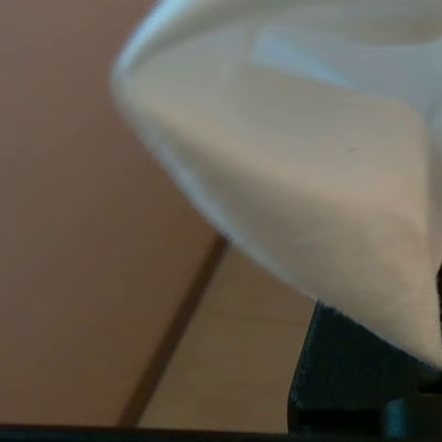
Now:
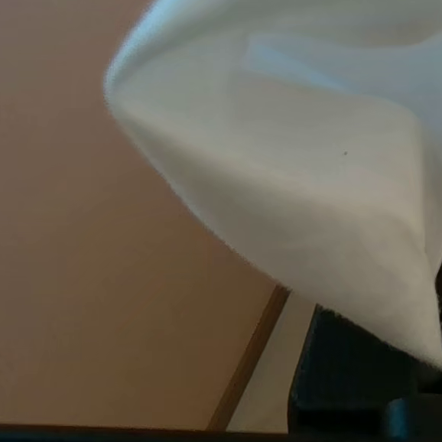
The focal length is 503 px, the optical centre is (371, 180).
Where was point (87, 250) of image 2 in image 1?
out of view
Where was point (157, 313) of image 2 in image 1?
out of view
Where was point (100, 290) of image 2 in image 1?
out of view
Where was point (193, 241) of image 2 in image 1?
out of view
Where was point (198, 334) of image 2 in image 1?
out of view
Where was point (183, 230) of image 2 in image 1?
out of view
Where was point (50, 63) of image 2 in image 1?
out of view
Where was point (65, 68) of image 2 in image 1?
out of view
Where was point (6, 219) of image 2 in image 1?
out of view
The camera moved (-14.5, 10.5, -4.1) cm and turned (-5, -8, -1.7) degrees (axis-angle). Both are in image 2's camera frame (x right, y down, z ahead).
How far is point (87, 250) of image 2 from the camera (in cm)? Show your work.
Same point in image 1: out of view, so can't triangulate
Depth by eye ≈ 70.1 cm
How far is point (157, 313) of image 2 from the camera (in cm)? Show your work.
Same point in image 1: out of view, so can't triangulate
Depth by eye ≈ 80.7 cm
